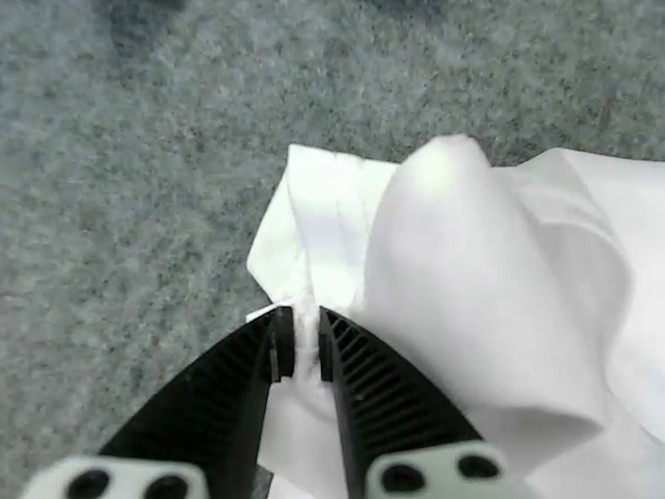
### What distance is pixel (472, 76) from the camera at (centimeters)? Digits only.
15.1

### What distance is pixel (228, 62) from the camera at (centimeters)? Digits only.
14.2

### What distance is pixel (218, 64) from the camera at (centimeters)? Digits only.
14.2

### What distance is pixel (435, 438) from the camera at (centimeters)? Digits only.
8.3

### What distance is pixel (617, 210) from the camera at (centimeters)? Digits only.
12.8

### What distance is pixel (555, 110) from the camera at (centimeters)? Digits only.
15.4

